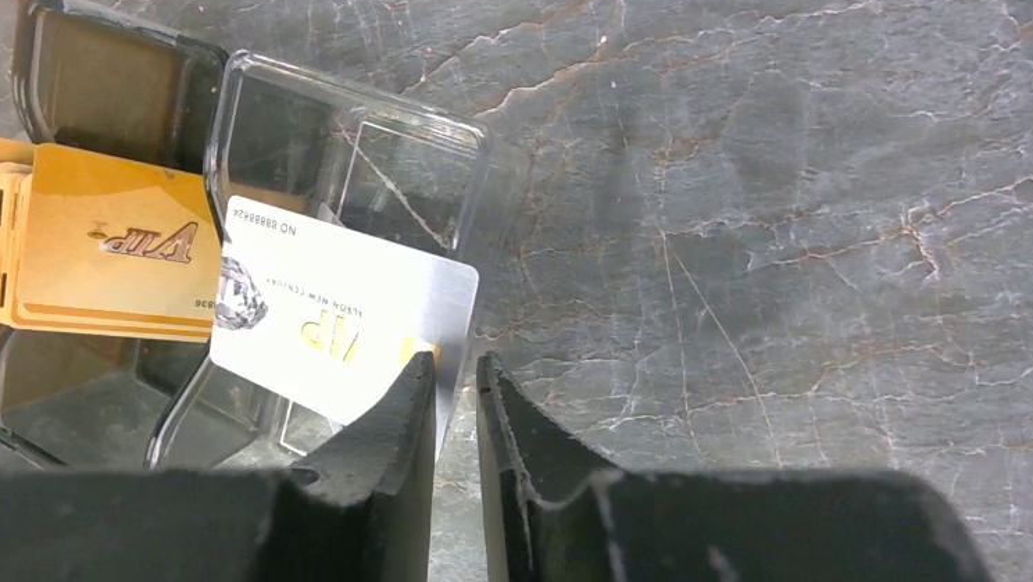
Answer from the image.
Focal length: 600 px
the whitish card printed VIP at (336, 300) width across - 5.1 cm.
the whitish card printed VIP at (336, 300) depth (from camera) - 16.0 cm.
